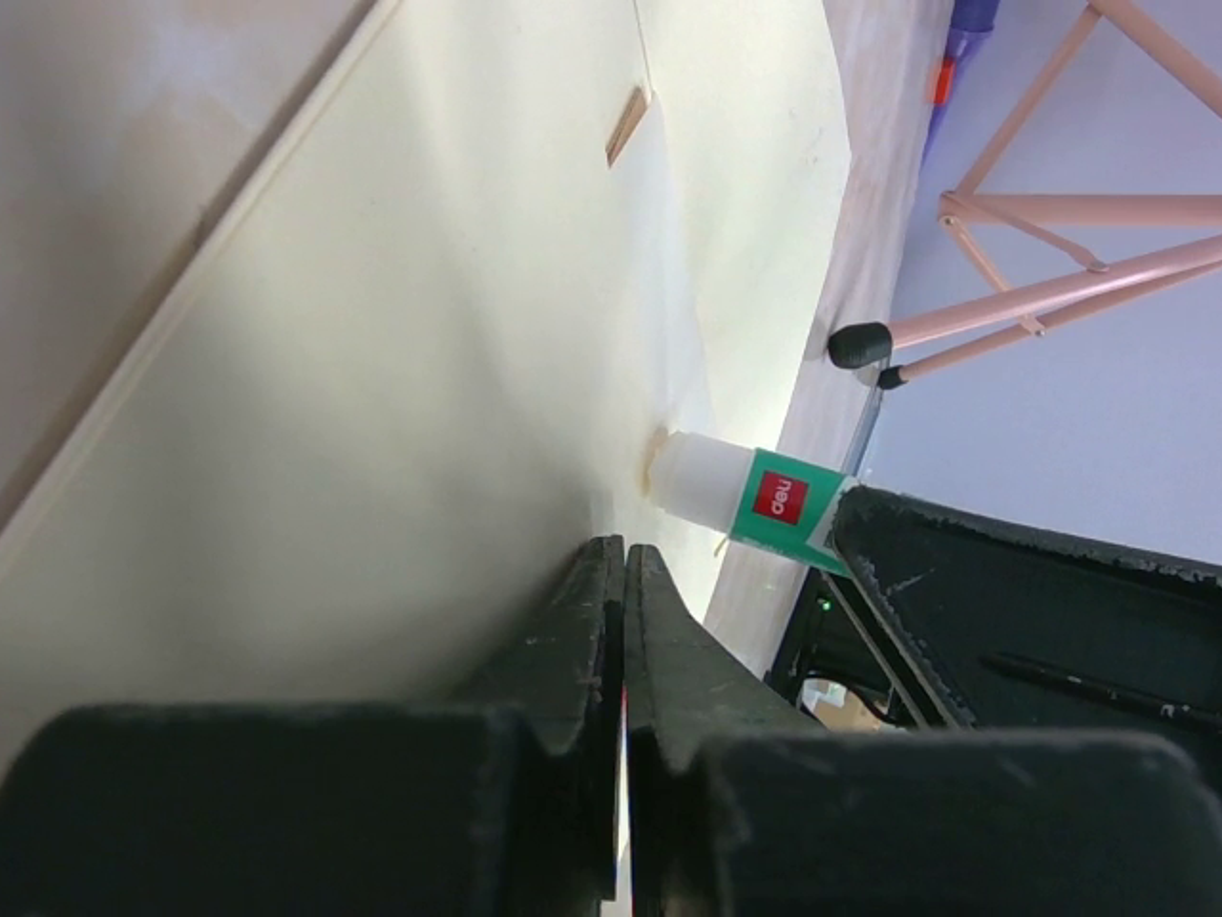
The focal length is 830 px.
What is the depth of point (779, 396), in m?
0.293
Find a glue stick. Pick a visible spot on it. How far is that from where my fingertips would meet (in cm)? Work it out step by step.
Where the fingertips would meet: pixel (619, 566), depth: about 14.9 cm
Glue stick: pixel (743, 491), depth: about 16.0 cm
Ahead = object depth - fingertip depth = 16.0 - 14.9 = 1.1 cm
Right of the fingertips: about 2.4 cm
Down from the fingertips: about -1.3 cm
Straight-line distance = sqrt(ahead^2 + right^2 + down^2) = sqrt(1.1^2 + 2.4^2 + (-1.3)^2) = 2.9 cm
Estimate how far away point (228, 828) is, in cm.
3.1
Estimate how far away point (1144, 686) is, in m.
0.135
